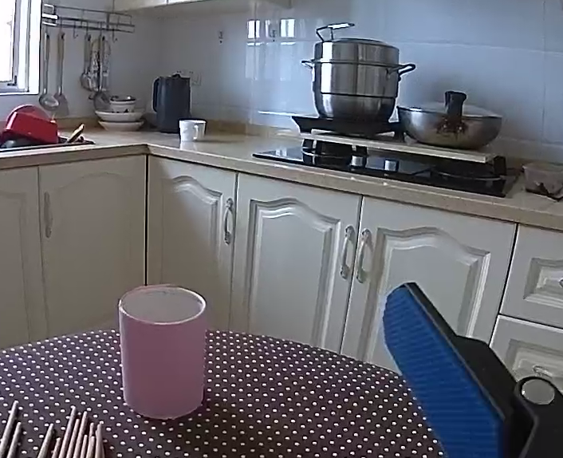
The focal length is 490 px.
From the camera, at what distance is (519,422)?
0.253ft

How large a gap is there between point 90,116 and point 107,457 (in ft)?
6.293

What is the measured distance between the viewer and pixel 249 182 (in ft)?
4.707

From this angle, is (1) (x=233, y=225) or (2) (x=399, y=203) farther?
(1) (x=233, y=225)

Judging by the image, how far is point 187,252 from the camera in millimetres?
1644

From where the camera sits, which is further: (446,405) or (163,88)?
(163,88)

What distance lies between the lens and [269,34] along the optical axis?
195.4 cm

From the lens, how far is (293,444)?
42.7cm

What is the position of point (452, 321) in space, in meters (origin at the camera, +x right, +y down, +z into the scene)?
(0.430, 0.236, 1.167)

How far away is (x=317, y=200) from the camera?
1.318 meters

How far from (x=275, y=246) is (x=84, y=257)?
63.1 cm

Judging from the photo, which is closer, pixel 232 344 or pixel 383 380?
pixel 383 380

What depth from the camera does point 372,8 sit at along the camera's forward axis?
1.681 meters

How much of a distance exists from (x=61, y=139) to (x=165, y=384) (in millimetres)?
1413

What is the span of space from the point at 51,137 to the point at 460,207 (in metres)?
1.282

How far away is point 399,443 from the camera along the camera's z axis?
42.9 cm

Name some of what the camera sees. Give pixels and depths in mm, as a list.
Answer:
- pink cup (163, 351): 419 mm

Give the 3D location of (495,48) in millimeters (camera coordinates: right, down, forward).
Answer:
(743, -564, 1468)
